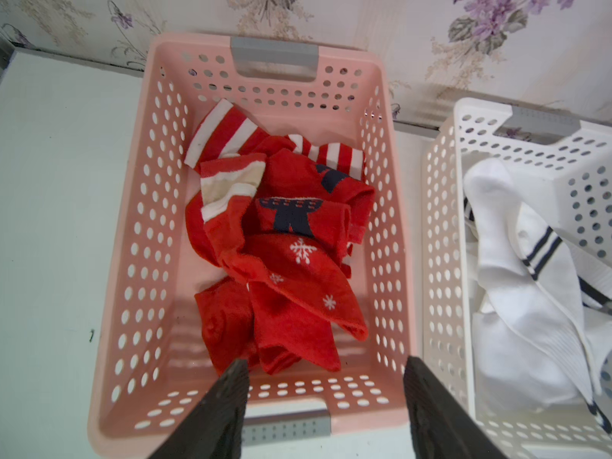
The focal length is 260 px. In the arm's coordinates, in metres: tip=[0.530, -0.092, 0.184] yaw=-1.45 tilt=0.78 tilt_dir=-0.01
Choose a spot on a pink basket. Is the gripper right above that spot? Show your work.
Pink basket: pixel (112, 278)
Going straight down, the gripper lands at: (310, 340)
Offset right in the picture ≈ -0.134 m
Offset up in the picture ≈ 0.040 m
Picture right, in the arm's axes = (cos(yaw), sin(yaw)) = (cos(-1.45), sin(-1.45)) = (0.121, -0.993)
Picture up, in the arm's axes = (-sin(yaw), cos(yaw)) = (0.993, 0.121)
Move = offset right · picture right + offset up · picture up = -0.134 · (0.121, -0.993) + 0.040 · (0.993, 0.121) = (0.024, 0.138) m
Goal = tip + move = (0.530, -0.092) + (0.024, 0.138) = (0.554, 0.046) m
Distance to move = √(0.024² + 0.138²) = 0.140 m
Lined up (within 0.02 m)? 0.140 ≥ 0.02, so no
